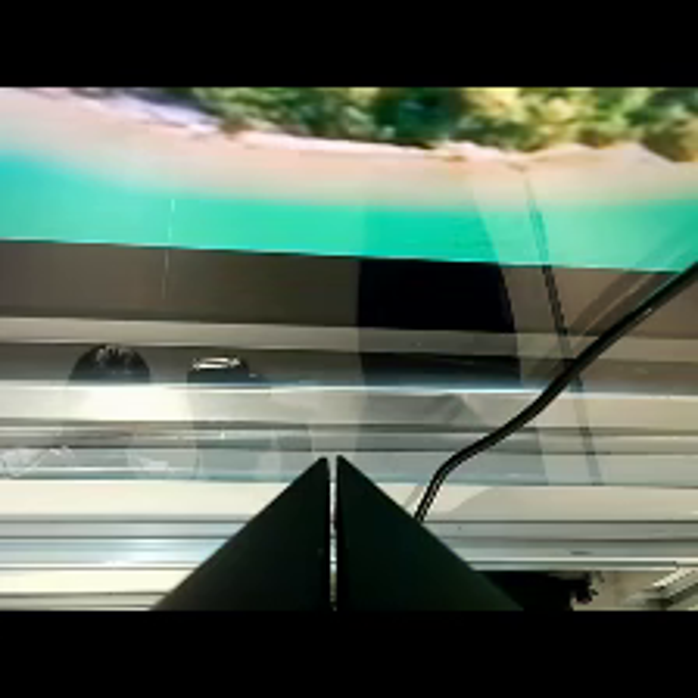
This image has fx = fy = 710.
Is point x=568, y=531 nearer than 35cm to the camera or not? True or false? False.
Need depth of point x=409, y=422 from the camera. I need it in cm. Maybe 42.9cm.
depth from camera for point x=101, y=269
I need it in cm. I'd estimate 33.3cm.
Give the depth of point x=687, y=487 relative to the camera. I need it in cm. Roughly 45.2cm from the viewpoint.
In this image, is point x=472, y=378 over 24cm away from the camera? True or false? True.
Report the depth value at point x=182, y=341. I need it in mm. The depth is 384mm.
